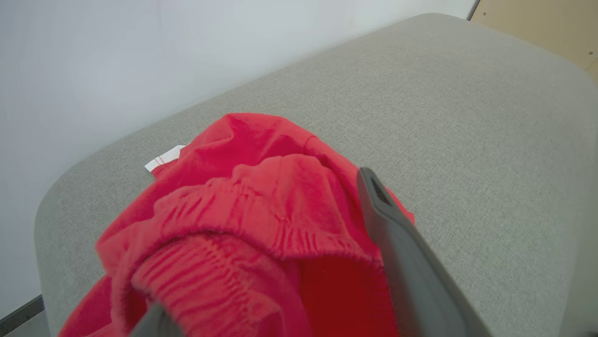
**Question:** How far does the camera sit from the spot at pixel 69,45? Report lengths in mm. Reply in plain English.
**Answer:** Roughly 259 millimeters from the viewpoint.

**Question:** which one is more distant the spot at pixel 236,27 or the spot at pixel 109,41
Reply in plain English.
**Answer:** The spot at pixel 236,27 is the farther one.

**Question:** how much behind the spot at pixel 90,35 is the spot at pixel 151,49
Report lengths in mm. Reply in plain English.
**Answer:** 58 millimeters behind.

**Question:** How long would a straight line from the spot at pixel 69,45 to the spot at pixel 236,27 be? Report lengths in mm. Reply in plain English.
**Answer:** Approximately 230 millimeters.

